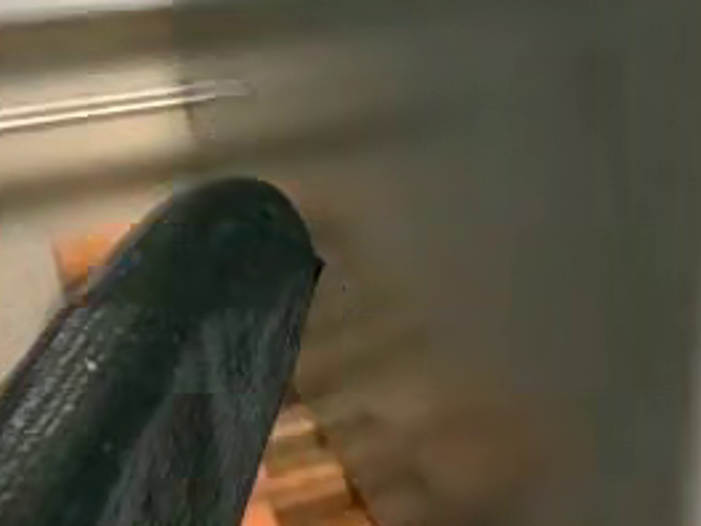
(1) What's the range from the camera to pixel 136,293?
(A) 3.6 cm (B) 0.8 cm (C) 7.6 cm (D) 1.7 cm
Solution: (C) 7.6 cm
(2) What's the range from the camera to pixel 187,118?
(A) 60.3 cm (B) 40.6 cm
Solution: (A) 60.3 cm
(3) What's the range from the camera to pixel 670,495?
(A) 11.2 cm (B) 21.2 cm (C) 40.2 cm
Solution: (B) 21.2 cm
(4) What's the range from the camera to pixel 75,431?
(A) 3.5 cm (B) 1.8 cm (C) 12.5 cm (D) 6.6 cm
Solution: (D) 6.6 cm
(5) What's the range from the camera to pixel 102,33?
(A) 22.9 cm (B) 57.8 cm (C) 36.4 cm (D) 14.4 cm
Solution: (B) 57.8 cm
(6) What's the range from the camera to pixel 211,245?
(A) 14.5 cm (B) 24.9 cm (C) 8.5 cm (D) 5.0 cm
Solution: (C) 8.5 cm
